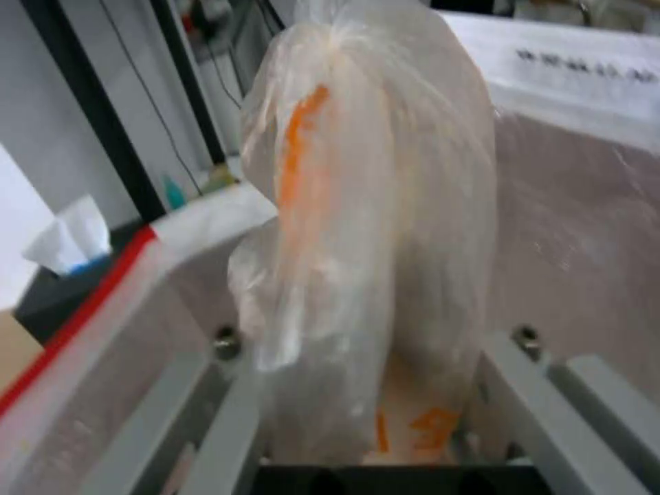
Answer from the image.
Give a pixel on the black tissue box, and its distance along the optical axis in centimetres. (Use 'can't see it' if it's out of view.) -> 62,275, 60.2 centimetres
